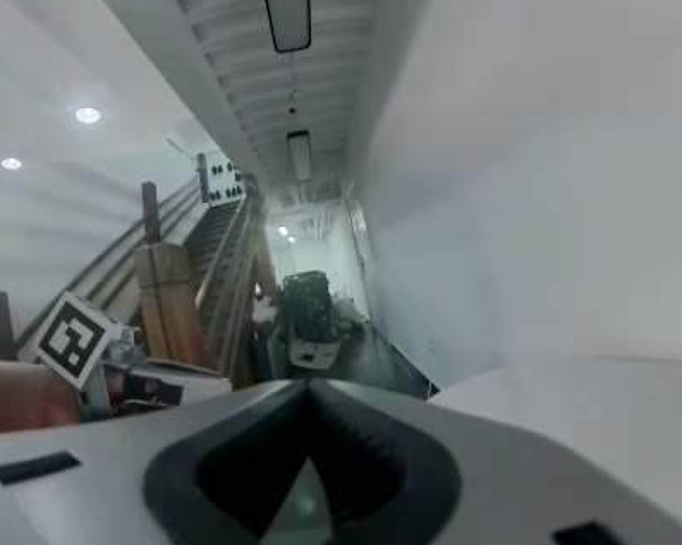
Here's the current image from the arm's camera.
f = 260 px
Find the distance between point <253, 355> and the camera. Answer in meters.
2.098 m
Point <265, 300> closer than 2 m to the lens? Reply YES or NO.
NO
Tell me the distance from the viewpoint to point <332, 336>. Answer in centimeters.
347.6 cm
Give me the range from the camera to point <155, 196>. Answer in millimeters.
2759 mm
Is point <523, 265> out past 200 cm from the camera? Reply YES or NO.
NO
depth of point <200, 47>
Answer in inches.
43.6 in
